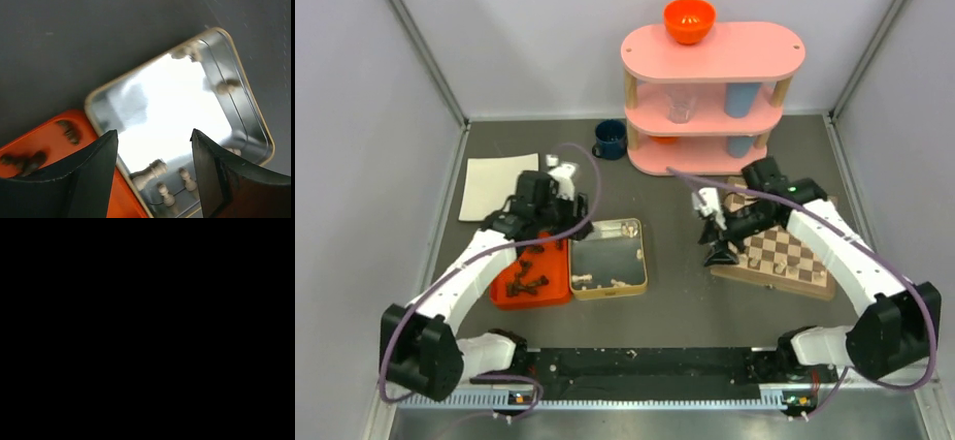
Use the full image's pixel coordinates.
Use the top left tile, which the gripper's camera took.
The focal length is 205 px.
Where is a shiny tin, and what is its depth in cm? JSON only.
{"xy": [176, 103], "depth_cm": 28.2}
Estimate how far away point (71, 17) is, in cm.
24.3
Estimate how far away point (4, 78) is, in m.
0.231
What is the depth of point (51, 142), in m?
0.247
